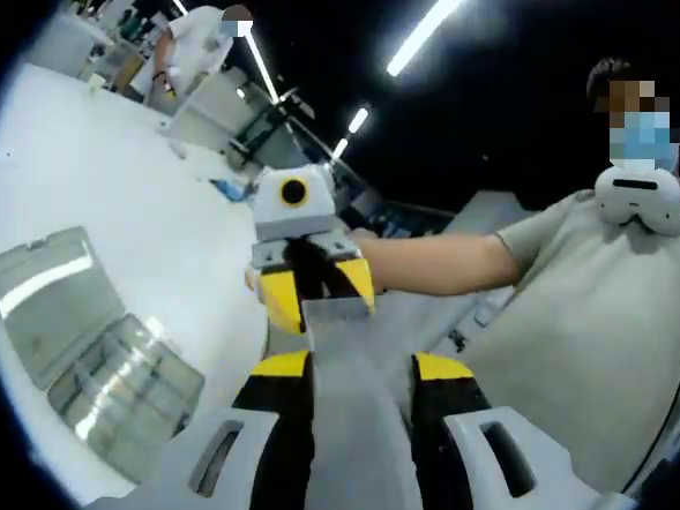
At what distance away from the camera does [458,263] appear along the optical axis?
346mm

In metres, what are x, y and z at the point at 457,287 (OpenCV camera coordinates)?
(0.185, 0.053, 0.354)

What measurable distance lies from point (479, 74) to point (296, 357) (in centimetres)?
262.8

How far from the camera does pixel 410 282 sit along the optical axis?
1.184 ft

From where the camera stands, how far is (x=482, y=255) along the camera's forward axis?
0.343 meters

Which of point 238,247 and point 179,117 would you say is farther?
point 179,117

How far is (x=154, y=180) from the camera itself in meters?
0.520

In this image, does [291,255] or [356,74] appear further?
[356,74]

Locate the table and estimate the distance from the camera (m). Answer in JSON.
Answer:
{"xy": [185, 224], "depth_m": 0.527}

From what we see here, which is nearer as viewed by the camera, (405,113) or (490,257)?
(490,257)

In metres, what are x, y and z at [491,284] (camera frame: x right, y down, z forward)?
(0.247, 0.050, 0.346)

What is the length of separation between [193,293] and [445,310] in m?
1.979

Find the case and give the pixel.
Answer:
(92, 351)

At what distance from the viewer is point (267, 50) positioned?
3.436 m

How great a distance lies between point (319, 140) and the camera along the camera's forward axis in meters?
5.285

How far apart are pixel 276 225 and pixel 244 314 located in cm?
32.5

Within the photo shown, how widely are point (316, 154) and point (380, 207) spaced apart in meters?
1.909

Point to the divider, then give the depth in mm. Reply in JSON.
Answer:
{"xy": [344, 362], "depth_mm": 105}

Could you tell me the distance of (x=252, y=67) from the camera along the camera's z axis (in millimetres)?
3841

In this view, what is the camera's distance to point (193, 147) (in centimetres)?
109.7
